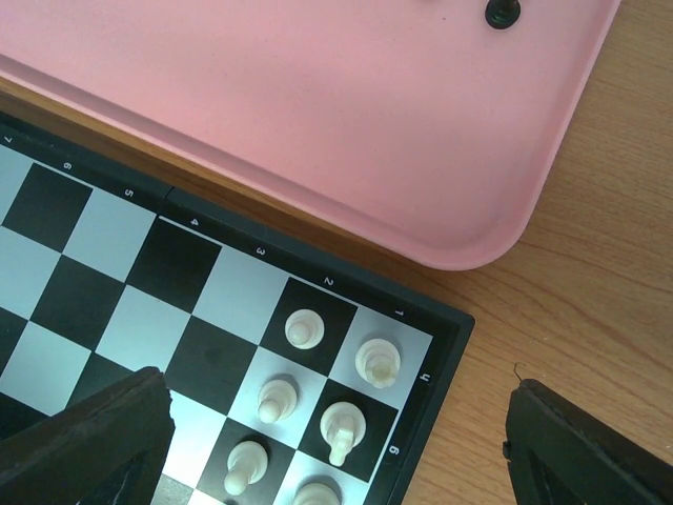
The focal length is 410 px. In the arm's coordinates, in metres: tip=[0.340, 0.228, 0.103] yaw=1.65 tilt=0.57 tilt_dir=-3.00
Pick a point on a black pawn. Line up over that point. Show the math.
Black pawn: pixel (503, 15)
Spot straight below the gripper: (349, 355)
Error right in the picture ≈ 0.069 m
Error up in the picture ≈ 0.153 m
Picture right, in the arm's axes = (cos(yaw), sin(yaw)) = (cos(1.65), sin(1.65)) = (-0.079, 0.997)
Picture up, in the arm's axes = (-sin(yaw), cos(yaw)) = (-0.997, -0.079)
Move = error right × picture right + error up × picture up = 0.069 × (-0.079, 0.997) + 0.153 × (-0.997, -0.079) = (-0.158, 0.057) m
Goal = tip + move = (0.340, 0.228) + (-0.158, 0.057) = (0.182, 0.285) m
Length of the move = √((-0.158)² + 0.057²) = 0.168 m
Lined up to begin with (within 0.02 m)? 0.168 ≥ 0.02, so no
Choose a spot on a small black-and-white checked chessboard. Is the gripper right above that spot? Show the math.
Small black-and-white checked chessboard: pixel (129, 274)
Spot straight below the gripper: (349, 355)
Error right in the picture ≈ -0.095 m
Error up in the picture ≈ 0.033 m
Picture right, in the arm's axes = (cos(yaw), sin(yaw)) = (cos(1.65), sin(1.65)) = (-0.079, 0.997)
Picture up, in the arm's axes = (-sin(yaw), cos(yaw)) = (-0.997, -0.079)
Move = error right × picture right + error up × picture up = -0.095 × (-0.079, 0.997) + 0.033 × (-0.997, -0.079) = (-0.025, -0.097) m
Goal = tip + move = (0.340, 0.228) + (-0.025, -0.097) = (0.315, 0.131) m
Length of the move = √((-0.025)² + (-0.097)²) = 0.100 m
Lined up (within 0.02 m)? 0.100 ≥ 0.02, so no
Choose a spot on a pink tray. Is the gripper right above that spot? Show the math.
Pink tray: pixel (403, 120)
Spot straight below the gripper: (349, 355)
Error right in the picture ≈ 0.024 m
Error up in the picture ≈ 0.106 m
Picture right, in the arm's axes = (cos(yaw), sin(yaw)) = (cos(1.65), sin(1.65)) = (-0.079, 0.997)
Picture up, in the arm's axes = (-sin(yaw), cos(yaw)) = (-0.997, -0.079)
Move = error right × picture right + error up × picture up = 0.024 × (-0.079, 0.997) + 0.106 × (-0.997, -0.079) = (-0.108, 0.016) m
Goal = tip + move = (0.340, 0.228) + (-0.108, 0.016) = (0.232, 0.244) m
Length of the move = √((-0.108)² + 0.016²) = 0.109 m
Lined up (within 0.02 m)? 0.109 ≥ 0.02, so no
